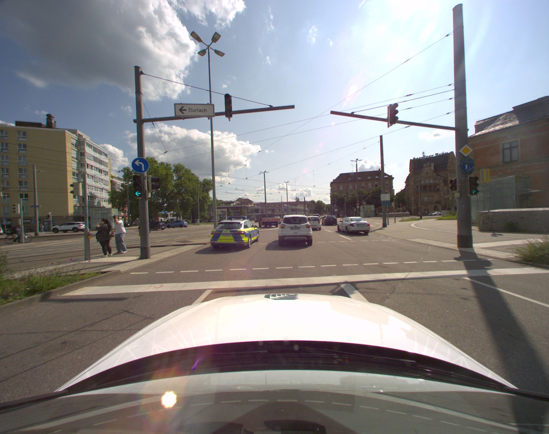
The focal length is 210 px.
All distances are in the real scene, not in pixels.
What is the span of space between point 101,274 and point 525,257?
40.8 ft

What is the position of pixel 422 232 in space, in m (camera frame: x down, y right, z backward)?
(1.28, 10.78, -15.40)

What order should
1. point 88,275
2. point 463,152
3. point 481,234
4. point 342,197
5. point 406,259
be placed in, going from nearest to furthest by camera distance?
point 88,275
point 406,259
point 463,152
point 481,234
point 342,197

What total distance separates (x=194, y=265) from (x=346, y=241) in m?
9.01

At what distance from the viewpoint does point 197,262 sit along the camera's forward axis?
23.5ft

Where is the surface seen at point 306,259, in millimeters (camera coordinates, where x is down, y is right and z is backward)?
(1542, 987, -7287)

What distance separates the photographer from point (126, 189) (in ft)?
186

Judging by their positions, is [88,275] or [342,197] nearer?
[88,275]

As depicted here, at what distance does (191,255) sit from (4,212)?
216 feet

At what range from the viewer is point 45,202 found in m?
46.0

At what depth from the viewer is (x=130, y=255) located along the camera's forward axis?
8.88 m

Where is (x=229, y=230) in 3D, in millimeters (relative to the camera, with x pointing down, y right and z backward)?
(651, -2203, -9272)

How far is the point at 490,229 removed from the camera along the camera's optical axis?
14060mm

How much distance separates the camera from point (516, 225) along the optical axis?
12.9 metres

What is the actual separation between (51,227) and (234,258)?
164ft

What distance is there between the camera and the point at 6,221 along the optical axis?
38.8m

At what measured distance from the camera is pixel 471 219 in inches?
833

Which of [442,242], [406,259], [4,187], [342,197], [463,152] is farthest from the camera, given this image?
[342,197]

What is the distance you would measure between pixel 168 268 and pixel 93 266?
290cm

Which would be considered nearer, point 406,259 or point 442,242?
point 406,259

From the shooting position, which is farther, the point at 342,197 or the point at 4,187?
the point at 342,197

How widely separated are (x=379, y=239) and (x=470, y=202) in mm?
15680

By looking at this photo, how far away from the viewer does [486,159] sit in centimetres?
2640
